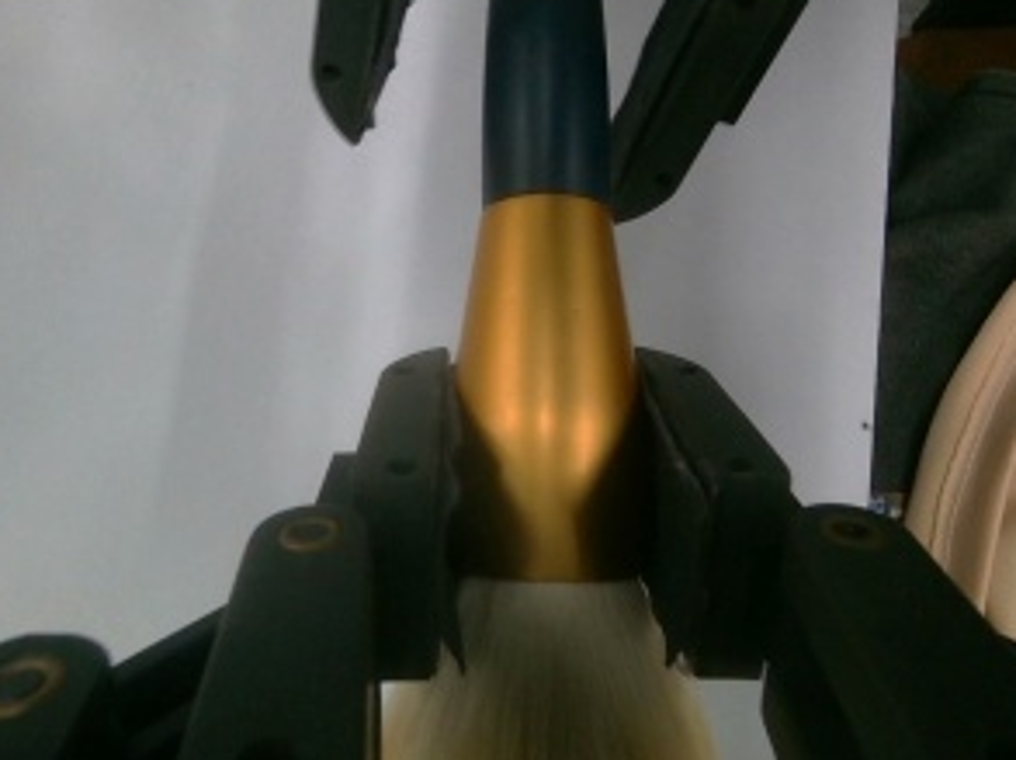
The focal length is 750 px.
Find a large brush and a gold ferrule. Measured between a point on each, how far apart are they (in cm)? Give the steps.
Large brush: pixel (556, 522), depth ≈ 7.4 cm
Gold ferrule: pixel (546, 366), depth ≈ 7.5 cm
Offset in the image plane ≈ 1.5 cm
Depth offset = 7.5 − 7.4 = 0.1 cm
Straight-line distance = √(offset in the image plane² + depth offset²) = √(1.5² + 0.1²) = 1.5 cm
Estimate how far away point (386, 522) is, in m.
0.068
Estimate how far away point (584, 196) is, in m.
0.079
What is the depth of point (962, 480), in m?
0.242
